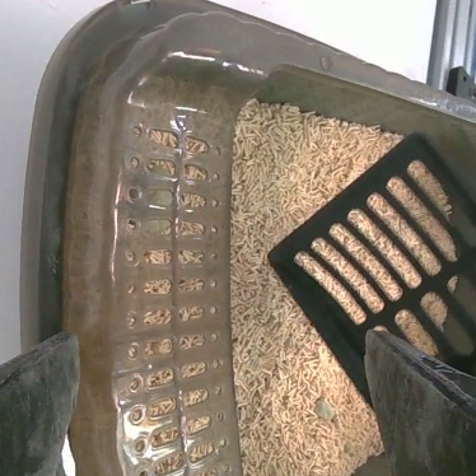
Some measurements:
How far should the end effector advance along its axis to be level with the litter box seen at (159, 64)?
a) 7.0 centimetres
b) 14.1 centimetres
a
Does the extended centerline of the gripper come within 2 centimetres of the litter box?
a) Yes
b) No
b
